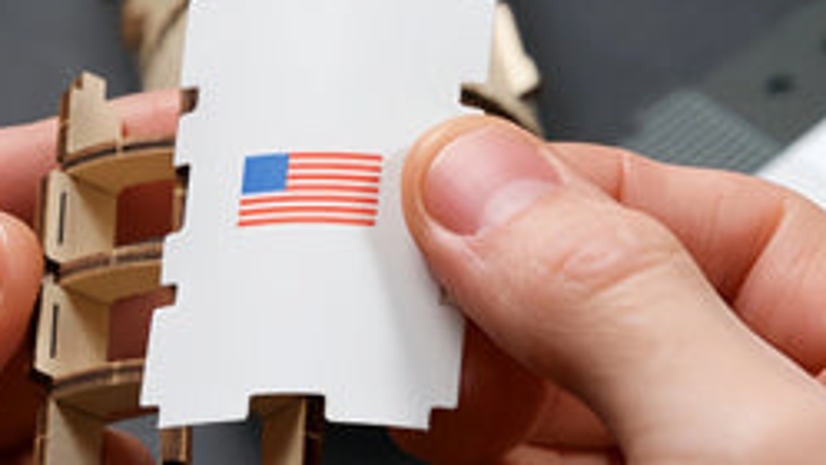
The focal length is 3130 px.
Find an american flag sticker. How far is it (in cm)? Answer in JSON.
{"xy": [310, 187], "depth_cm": 41.6}
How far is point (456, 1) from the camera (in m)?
0.430
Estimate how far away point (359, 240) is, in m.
0.413
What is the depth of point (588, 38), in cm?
57.8
